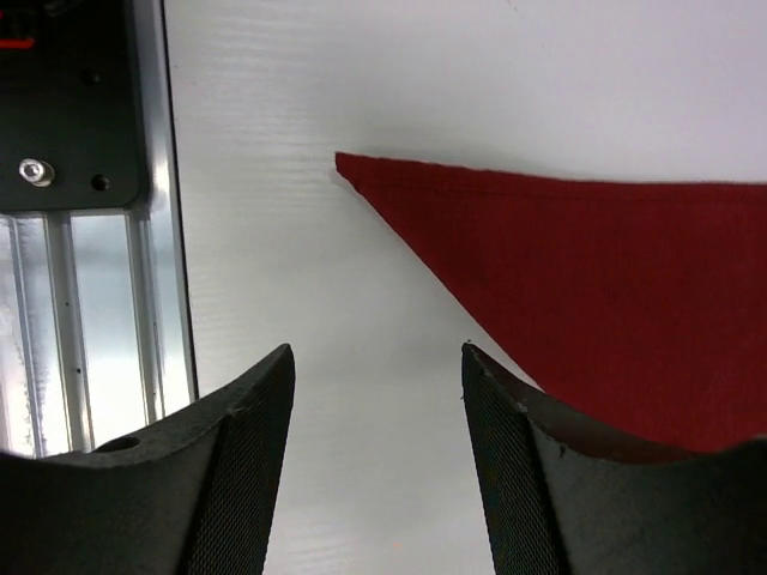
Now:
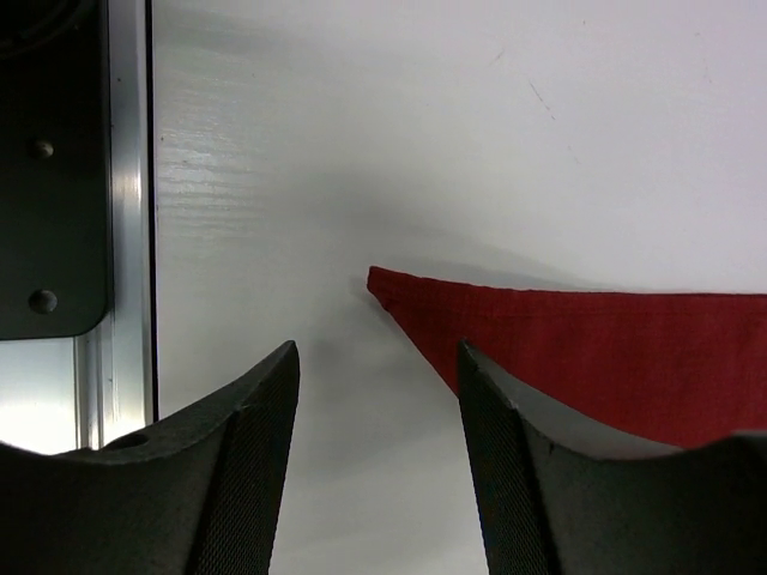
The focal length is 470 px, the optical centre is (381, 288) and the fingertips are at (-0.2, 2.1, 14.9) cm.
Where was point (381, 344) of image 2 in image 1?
[355, 220]
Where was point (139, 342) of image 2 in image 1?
[171, 231]
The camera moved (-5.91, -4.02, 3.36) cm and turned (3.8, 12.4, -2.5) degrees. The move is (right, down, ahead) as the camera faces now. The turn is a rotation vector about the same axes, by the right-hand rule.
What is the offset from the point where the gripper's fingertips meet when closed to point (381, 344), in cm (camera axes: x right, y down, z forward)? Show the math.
Match in image 1: (355, 220)
Lens distortion: small
Corrected for the turn = (355, 220) rotated by (-3.8, -12.4, 2.5) degrees = (253, 246)
Parallax in x = 253 - 381 = -128 px
Pixels from centre = 253 - 381 = -128 px
Depth = (focal length · move right - pixels from centre · move ahead) / parallax = (470 · (-5.91) - (-128) · 3.36) / (-128) = (-2777.7 - (-430.08)) / (-128) = -2347.62 / (-128) = 18.3 cm
Right of the camera = (x - centre x) · depth / focal length = (381 - 381) · 18.3 / 470 = 0.0 cm
Down from the camera = (y - centre y) · depth / focal length = (344 - 288) · 18.3 / 470 = 2.2 cm
From the fingertips = (right, down, depth) - fingertips = (0.0, 2.2, 18.3) - (-0.2, 2.1, 14.9) = (0.2, 0.1, 3.4) cm
Would closing now pinch that exact spot? no
